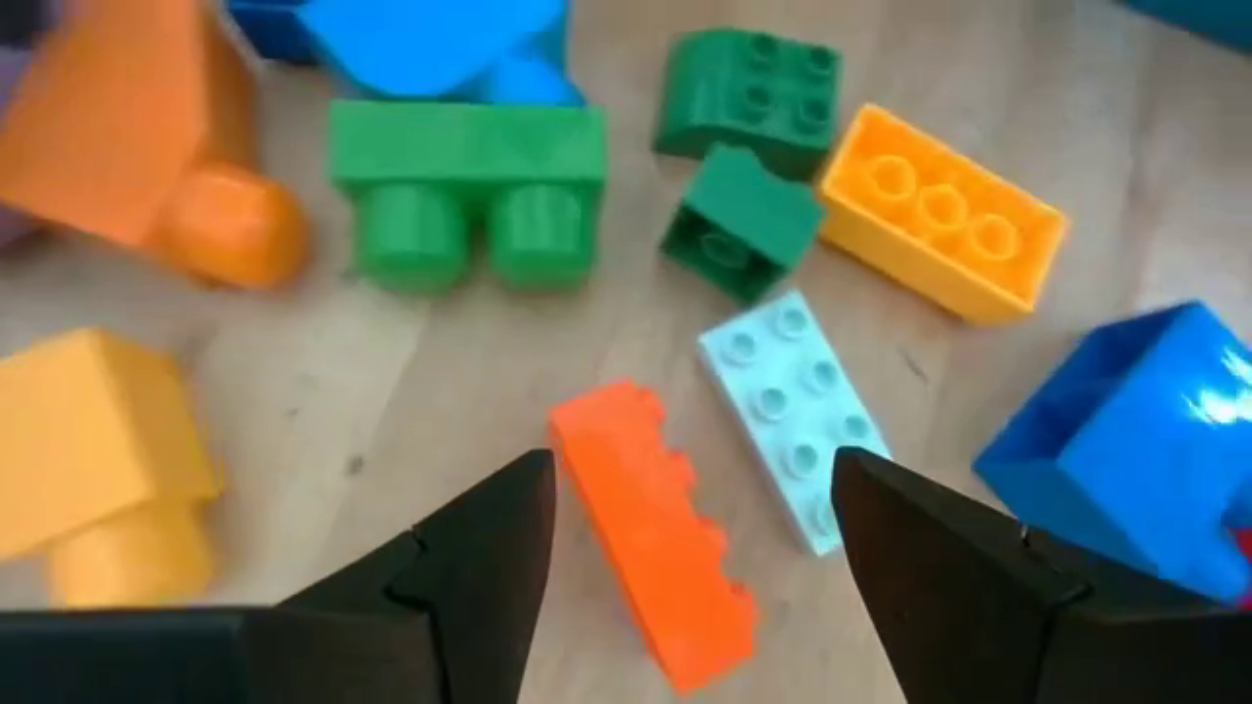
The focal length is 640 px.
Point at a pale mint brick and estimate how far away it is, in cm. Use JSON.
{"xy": [803, 413], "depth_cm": 16.5}
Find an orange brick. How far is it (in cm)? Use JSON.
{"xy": [650, 528], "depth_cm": 13.6}
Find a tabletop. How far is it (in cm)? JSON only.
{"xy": [394, 394], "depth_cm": 16.5}
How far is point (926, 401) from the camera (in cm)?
18.3
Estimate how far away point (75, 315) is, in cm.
15.9
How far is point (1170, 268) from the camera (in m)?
0.202
